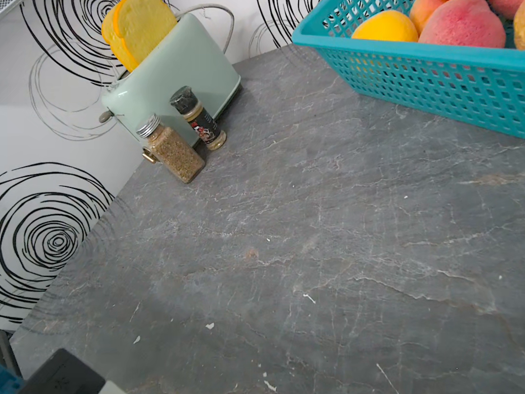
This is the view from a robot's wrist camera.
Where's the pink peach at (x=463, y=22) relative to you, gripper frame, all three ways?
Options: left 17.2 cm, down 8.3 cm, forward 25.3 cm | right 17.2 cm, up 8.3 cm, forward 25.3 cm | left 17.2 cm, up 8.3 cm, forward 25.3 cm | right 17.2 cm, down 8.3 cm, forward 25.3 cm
right 17.2 cm, up 8.3 cm, forward 25.3 cm
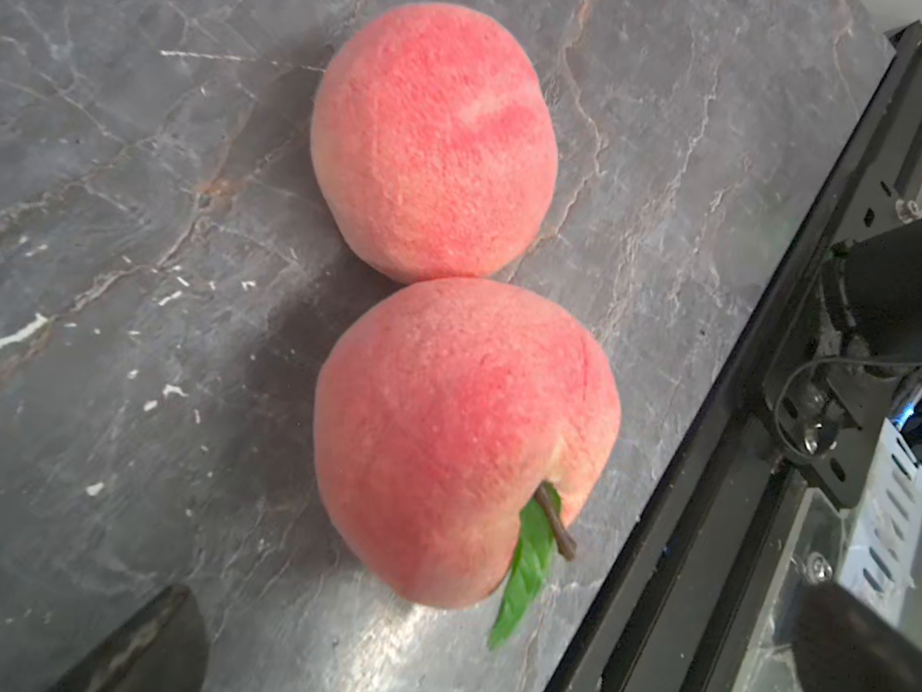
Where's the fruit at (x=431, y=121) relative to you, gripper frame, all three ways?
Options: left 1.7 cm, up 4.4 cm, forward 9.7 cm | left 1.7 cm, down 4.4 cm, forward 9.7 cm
left 1.7 cm, up 4.4 cm, forward 9.7 cm
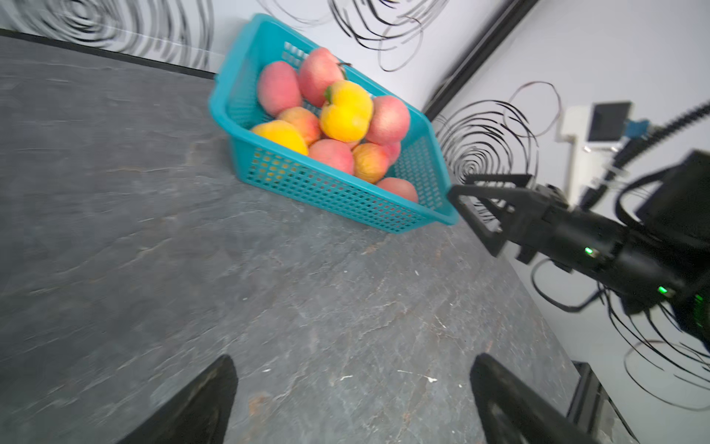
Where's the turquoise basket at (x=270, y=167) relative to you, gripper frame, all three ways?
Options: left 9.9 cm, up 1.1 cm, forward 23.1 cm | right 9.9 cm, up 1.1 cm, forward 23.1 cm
left 9.9 cm, up 1.1 cm, forward 23.1 cm
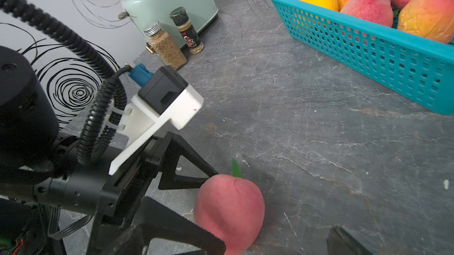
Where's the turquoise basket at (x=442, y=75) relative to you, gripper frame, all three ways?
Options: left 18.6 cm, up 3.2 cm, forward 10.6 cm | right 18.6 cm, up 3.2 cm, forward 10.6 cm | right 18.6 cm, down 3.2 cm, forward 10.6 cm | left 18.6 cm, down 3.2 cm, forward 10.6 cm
right 18.6 cm, up 3.2 cm, forward 10.6 cm
